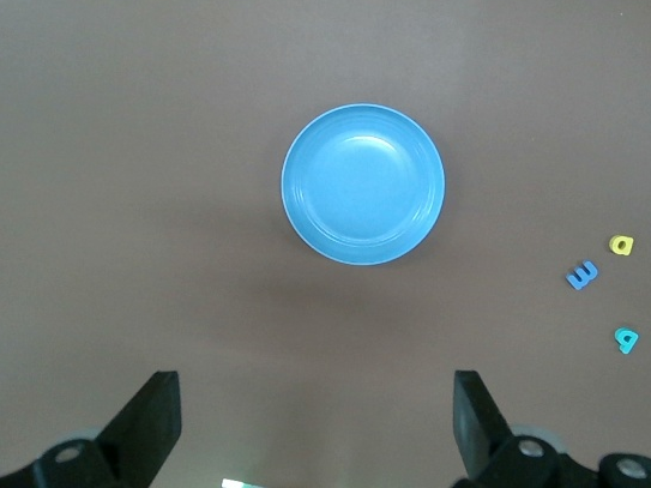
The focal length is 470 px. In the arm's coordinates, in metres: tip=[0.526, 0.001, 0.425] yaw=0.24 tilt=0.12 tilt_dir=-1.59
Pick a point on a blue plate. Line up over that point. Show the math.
Blue plate: pixel (363, 176)
Spot straight below the gripper: (349, 185)
Offset right in the picture ≈ 0.018 m
Offset up in the picture ≈ 0.010 m
Picture right, in the arm's axes = (cos(yaw), sin(yaw)) = (cos(0.24), sin(0.24)) = (0.971, 0.238)
Picture up, in the arm's axes = (-sin(yaw), cos(yaw)) = (-0.238, 0.971)
Move = offset right * picture right + offset up * picture up = 0.018 * (0.971, 0.238) + 0.010 * (-0.238, 0.971) = (0.015, 0.014) m
Target = tip + move = (0.526, 0.001) + (0.015, 0.014) = (0.541, 0.015) m
Distance to move = sqrt(0.015^2 + 0.014^2) = 0.021 m
Already lined up (within 0.02 m)? 0.021 >= 0.02, so no
